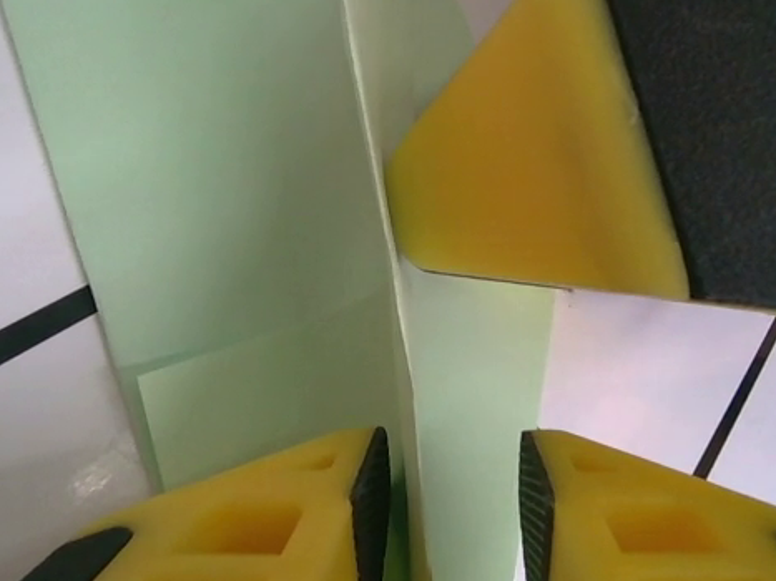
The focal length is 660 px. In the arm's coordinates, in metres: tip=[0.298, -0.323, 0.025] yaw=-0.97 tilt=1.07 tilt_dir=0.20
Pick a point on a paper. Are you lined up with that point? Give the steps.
Paper: pixel (225, 90)
Spot straight below the gripper: (455, 458)
Offset right in the image ≈ -0.038 m
Offset up in the image ≈ 0.060 m
Image right, in the arm's axes = (cos(yaw), sin(yaw)) = (cos(-0.97), sin(-0.97)) = (0.565, -0.825)
Image up, in the arm's axes = (-sin(yaw), cos(yaw)) = (0.825, 0.565)
Move = offset right · image right + offset up · image up = -0.038 · (0.565, -0.825) + 0.060 · (0.825, 0.565) = (0.028, 0.065) m
Goal = tip + move = (0.298, -0.323) + (0.028, 0.065) = (0.326, -0.258) m
Length of the move = √(0.028² + 0.065²) = 0.071 m
Lined up (within 0.02 m)? 0.071 ≥ 0.02, so no
